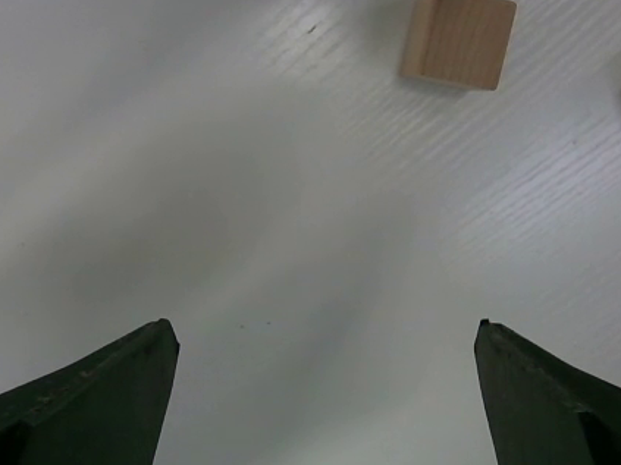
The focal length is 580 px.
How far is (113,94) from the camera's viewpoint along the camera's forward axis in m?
0.22

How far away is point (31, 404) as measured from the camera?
92 mm

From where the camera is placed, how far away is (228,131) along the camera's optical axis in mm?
226

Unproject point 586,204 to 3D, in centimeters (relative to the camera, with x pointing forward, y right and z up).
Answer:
(24.2, 12.0, 1.2)

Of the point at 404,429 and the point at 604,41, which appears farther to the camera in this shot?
the point at 404,429

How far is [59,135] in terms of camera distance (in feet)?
0.73

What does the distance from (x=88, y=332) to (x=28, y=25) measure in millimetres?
118

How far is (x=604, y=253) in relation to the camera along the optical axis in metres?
0.25

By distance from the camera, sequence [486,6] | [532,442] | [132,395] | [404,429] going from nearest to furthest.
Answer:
[532,442]
[132,395]
[486,6]
[404,429]

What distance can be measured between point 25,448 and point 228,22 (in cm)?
17.3

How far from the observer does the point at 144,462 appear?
0.423ft

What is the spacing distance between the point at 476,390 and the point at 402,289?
63 mm

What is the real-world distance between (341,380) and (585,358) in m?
0.12

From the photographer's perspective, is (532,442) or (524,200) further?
(524,200)

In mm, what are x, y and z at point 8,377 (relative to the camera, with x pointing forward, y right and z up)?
(243, -125, -61)

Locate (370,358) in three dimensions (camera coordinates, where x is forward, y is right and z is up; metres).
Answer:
(0.252, 0.027, -0.056)

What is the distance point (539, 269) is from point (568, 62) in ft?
0.29

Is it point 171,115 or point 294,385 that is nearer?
point 171,115

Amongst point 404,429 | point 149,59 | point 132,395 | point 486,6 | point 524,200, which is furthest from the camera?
point 404,429

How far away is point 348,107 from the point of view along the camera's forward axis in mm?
227

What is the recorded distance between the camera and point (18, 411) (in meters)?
0.09

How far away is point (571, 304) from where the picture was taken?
25.3 centimetres

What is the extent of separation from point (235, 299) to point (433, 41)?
12.7 centimetres
